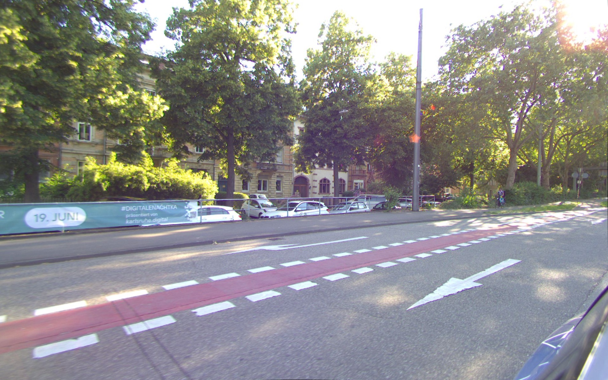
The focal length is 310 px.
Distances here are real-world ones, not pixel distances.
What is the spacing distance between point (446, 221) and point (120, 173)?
21.6 m

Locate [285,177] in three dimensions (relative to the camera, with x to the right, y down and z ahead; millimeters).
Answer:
(-1907, -1077, 41714)

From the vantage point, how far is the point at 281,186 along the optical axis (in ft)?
137

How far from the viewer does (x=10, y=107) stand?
1013cm

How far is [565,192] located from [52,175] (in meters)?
55.0

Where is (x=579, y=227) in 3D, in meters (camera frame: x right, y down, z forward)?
(11.08, 1.56, 12.47)

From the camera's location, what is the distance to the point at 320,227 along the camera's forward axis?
1118 cm

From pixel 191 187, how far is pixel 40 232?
17176mm

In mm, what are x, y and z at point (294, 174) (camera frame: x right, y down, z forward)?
(-679, -1599, 42819)

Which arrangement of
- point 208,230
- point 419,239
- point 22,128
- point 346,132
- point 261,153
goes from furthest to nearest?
1. point 346,132
2. point 261,153
3. point 22,128
4. point 208,230
5. point 419,239

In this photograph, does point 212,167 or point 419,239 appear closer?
point 419,239

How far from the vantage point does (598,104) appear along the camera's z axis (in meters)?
26.1

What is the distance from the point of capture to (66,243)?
24.7ft

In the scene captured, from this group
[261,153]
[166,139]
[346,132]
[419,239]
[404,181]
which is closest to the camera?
[419,239]

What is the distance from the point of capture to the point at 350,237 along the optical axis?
9.58 metres

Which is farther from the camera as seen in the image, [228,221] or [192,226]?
[228,221]

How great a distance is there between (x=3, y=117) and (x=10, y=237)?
14.9ft

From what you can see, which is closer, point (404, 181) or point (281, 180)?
point (404, 181)

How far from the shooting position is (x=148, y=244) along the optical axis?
7.71 metres

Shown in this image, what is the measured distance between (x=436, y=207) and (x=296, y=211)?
1104cm

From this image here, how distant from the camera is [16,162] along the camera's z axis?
14103mm

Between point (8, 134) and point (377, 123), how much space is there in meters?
24.4

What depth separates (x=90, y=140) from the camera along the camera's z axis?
2713 centimetres
